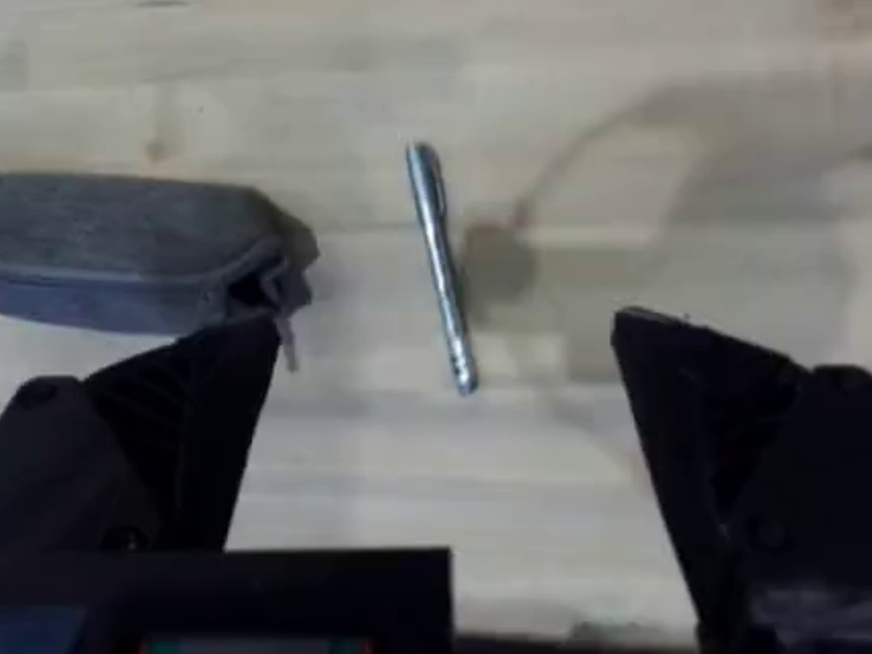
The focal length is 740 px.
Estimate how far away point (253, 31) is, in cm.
41.8
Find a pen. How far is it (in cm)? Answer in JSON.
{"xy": [440, 271], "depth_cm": 40.6}
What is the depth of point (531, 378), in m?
0.413
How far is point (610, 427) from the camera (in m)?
0.407
